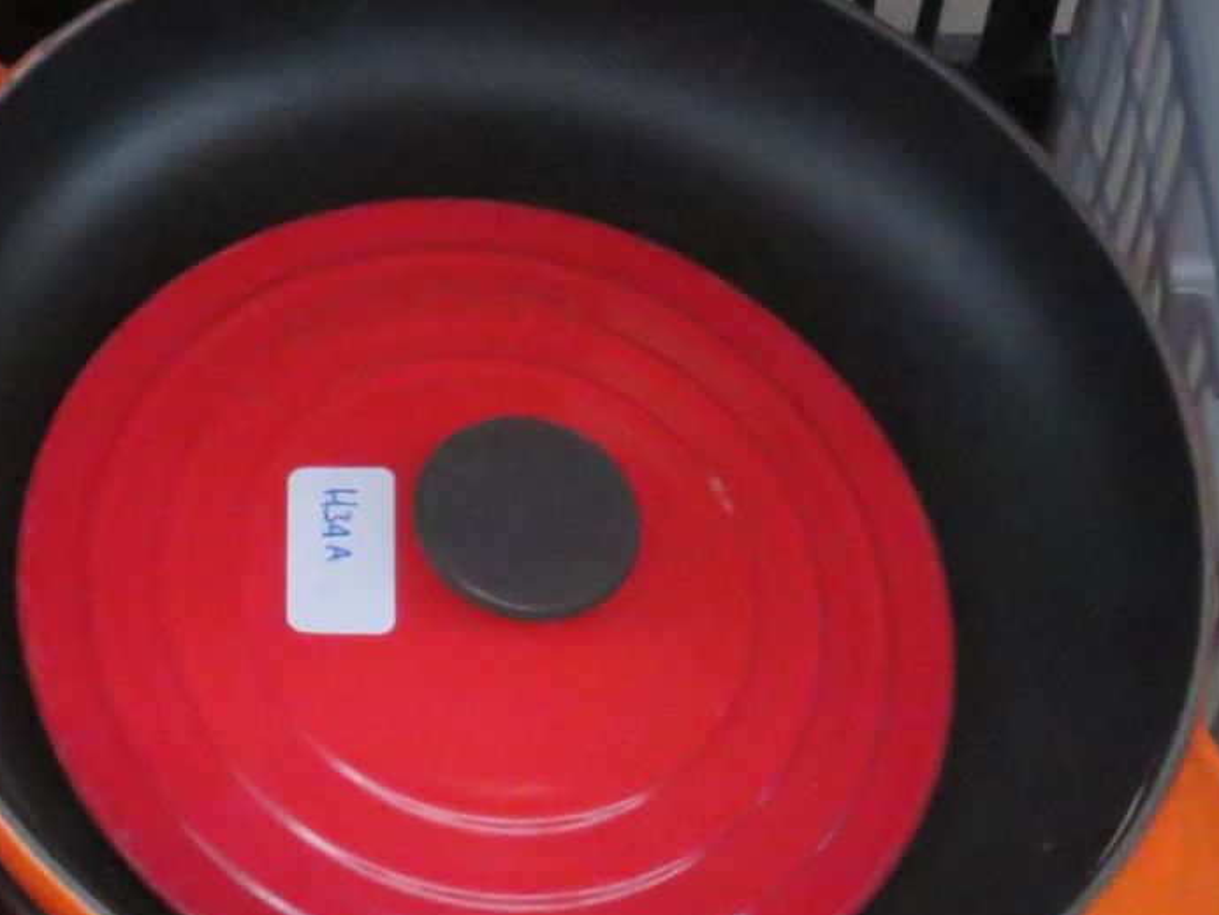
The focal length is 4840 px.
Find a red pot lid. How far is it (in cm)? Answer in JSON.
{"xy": [484, 620], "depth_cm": 91.4}
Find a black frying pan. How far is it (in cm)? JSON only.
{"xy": [665, 164], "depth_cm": 97.8}
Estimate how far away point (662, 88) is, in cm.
97.3
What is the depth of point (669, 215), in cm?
98.1
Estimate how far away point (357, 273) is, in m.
0.967
